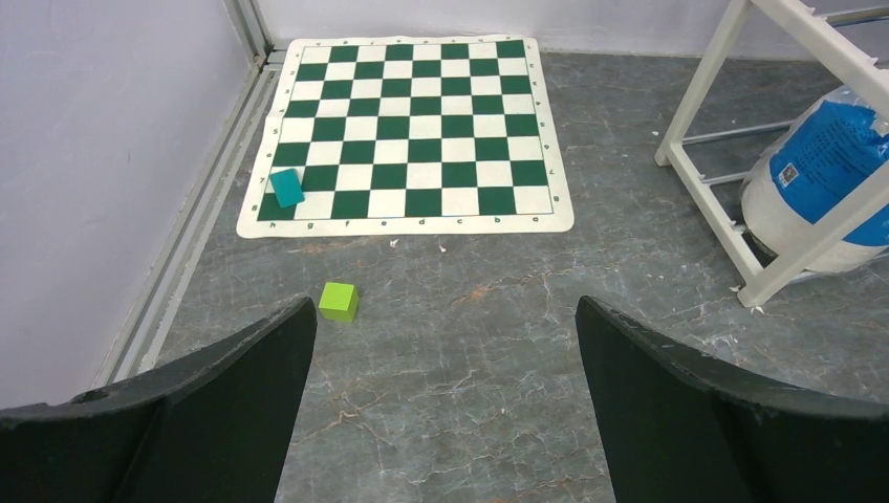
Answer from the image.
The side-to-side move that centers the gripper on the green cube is 0.091m to the left.
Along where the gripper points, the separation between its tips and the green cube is 0.125m.
